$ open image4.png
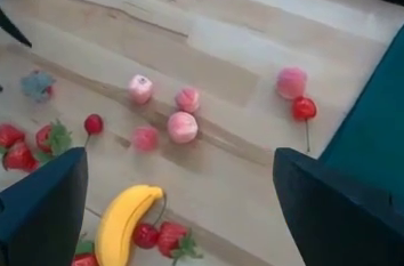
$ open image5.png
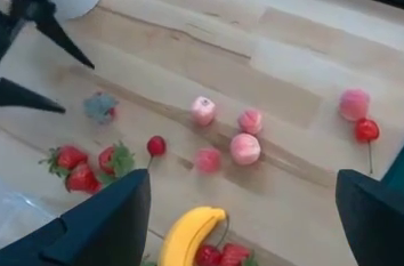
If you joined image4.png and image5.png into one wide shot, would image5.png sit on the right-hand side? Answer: no
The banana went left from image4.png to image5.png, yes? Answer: no
